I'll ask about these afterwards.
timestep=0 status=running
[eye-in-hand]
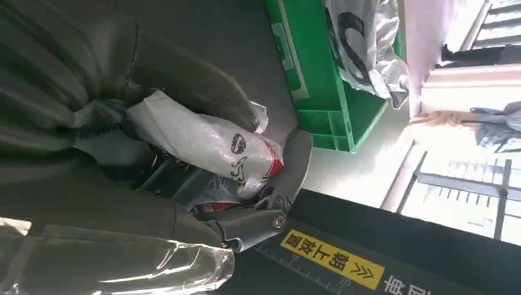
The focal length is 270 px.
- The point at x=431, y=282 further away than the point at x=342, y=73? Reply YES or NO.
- NO
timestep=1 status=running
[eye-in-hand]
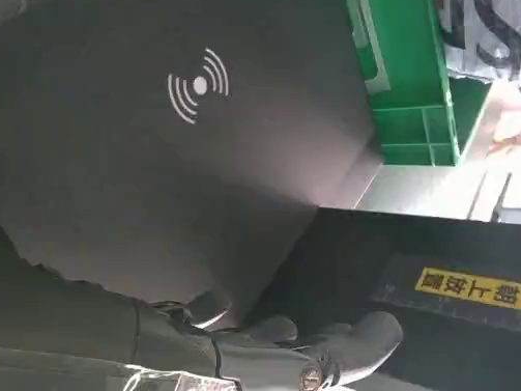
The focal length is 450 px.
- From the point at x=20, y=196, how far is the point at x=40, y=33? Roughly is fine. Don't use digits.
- Eight centimetres
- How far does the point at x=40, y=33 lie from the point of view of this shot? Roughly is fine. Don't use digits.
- Twenty-two centimetres
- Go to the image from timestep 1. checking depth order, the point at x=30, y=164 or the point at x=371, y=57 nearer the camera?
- The point at x=30, y=164
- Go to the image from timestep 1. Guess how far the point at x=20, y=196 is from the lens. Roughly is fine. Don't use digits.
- Twenty-two centimetres
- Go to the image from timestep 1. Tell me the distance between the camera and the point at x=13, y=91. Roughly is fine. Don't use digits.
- Twenty-one centimetres
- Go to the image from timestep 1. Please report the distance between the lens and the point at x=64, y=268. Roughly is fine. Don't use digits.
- Twenty-four centimetres
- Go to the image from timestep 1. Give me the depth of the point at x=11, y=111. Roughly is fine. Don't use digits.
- Twenty-one centimetres
